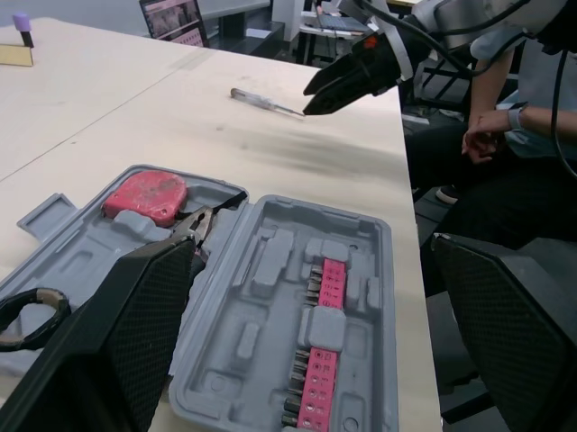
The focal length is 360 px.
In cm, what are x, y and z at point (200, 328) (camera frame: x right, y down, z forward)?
(-5.2, 6.7, 21.2)

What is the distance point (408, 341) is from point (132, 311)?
215 mm

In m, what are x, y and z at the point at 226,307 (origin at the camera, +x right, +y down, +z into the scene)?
(-0.039, 0.058, 0.229)

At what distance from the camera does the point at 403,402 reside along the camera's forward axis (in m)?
0.204

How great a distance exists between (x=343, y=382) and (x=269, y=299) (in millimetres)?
71

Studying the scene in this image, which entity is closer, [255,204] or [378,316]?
[378,316]

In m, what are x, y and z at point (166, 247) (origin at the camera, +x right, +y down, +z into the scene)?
(-0.029, 0.007, 0.084)

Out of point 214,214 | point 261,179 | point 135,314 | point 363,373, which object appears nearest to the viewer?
point 135,314

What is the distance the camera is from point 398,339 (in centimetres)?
23.7

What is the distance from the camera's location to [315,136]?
45.7 centimetres

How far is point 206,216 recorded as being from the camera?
0.294 meters

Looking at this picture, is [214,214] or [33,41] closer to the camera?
[214,214]

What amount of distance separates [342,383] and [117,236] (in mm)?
193

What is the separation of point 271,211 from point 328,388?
0.536 ft

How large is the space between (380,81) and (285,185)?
5.57 inches

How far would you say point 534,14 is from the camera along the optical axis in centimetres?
30.3

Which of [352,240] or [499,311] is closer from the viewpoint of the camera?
[499,311]

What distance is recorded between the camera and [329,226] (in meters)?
0.313

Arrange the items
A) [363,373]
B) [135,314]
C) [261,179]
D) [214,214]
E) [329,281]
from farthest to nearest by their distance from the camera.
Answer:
[261,179]
[214,214]
[329,281]
[363,373]
[135,314]

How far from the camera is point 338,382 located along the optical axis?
0.661 feet

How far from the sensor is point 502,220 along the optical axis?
84.3 cm

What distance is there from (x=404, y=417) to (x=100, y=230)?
24.6 centimetres

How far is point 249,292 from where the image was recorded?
0.790 ft
